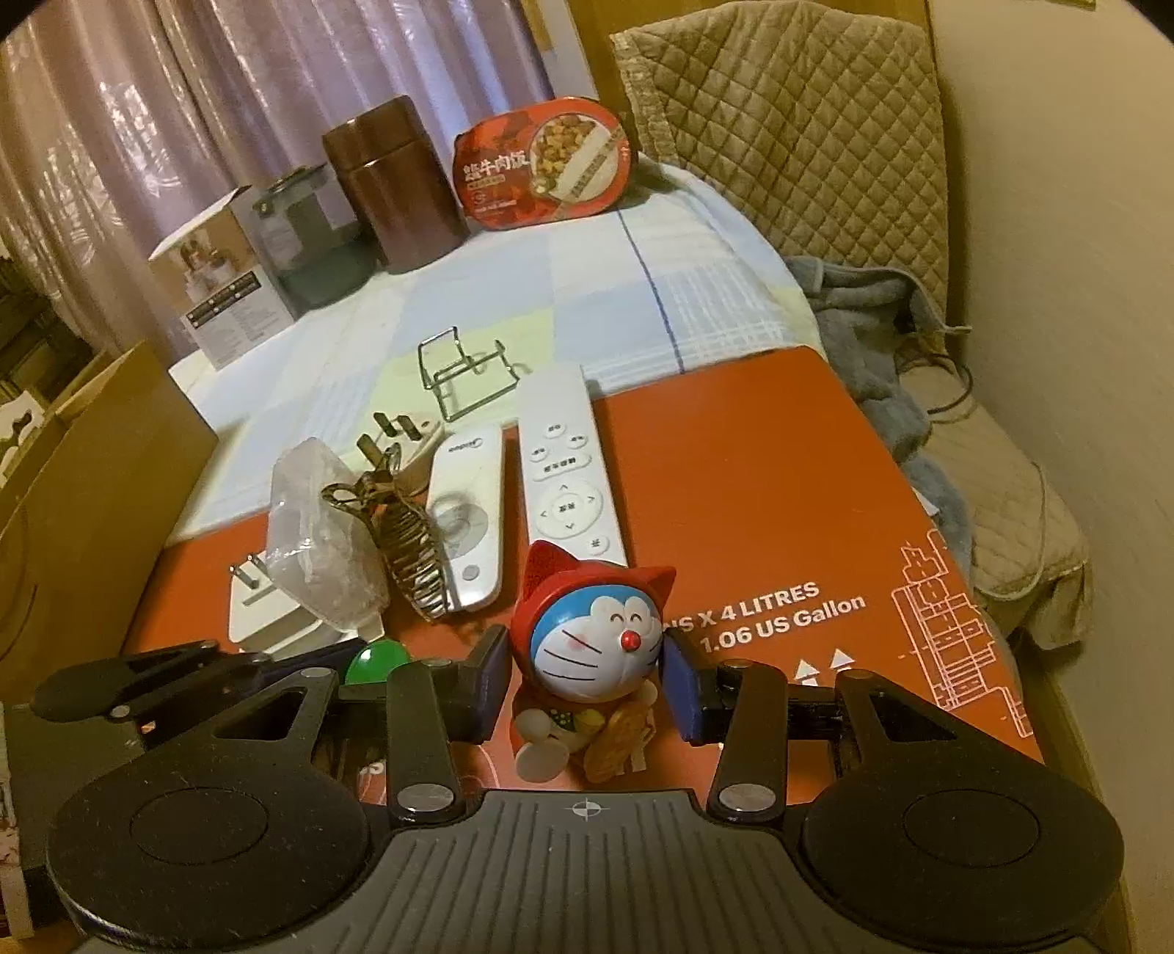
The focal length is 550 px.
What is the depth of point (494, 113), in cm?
115.8
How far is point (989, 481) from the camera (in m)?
0.537
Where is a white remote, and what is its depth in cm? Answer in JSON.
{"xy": [564, 475], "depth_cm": 25.5}
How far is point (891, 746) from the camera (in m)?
0.062
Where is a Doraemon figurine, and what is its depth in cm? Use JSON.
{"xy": [585, 630], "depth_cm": 12.2}
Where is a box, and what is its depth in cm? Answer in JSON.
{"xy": [213, 269], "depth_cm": 49.2}
